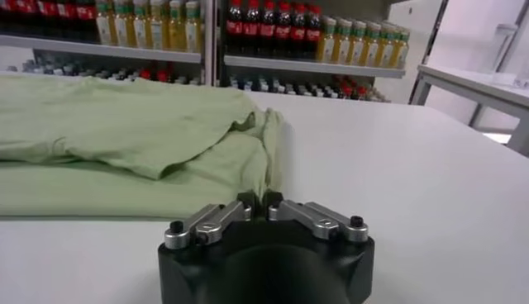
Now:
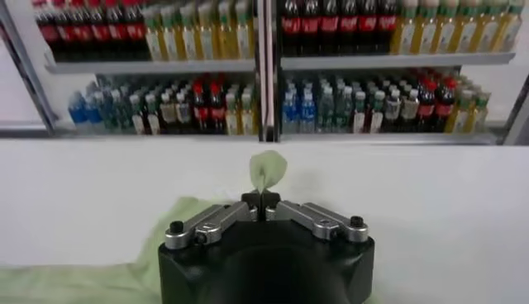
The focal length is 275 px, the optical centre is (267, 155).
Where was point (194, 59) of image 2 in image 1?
[144, 47]
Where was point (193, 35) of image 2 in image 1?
[144, 24]
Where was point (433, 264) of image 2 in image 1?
[284, 132]
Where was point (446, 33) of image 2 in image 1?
[357, 49]
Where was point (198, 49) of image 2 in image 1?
[148, 38]
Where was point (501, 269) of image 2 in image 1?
[319, 135]
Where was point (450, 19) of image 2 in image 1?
[360, 38]
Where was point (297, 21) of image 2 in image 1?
[239, 24]
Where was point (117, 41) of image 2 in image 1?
[65, 20]
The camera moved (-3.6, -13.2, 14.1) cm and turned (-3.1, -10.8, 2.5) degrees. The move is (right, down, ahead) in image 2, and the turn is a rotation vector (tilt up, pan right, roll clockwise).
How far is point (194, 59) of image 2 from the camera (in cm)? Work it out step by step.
Match in image 1: (144, 47)
Lens distortion: small
Corrected for the turn = (144, 47) rotated by (3.1, 10.8, -2.5) degrees = (195, 41)
Parallax in y = 41 - 59 = -18 px
Pixels from centre = 41 - 155 = -114 px
Depth = (focal length · move down - pixels from centre · move ahead) / parallax = (275 · (-13.2) - (-114) · 14.1) / (-18) = (-3630 - (-1607.4)) / (-18) = -2022.6 / (-18) = 112.4 cm
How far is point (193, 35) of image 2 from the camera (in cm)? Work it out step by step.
Match in image 1: (144, 24)
Lens distortion: small
Corrected for the turn = (144, 24) rotated by (3.1, 10.8, -2.5) degrees = (194, 19)
Parallax in y = 19 - 35 = -16 px
Pixels from centre = 19 - 155 = -136 px
Depth = (focal length · move down - pixels from centre · move ahead) / parallax = (275 · (-13.2) - (-136) · 14.1) / (-16) = (-3630 - (-1917.6)) / (-16) = -1712.4 / (-16) = 107.0 cm
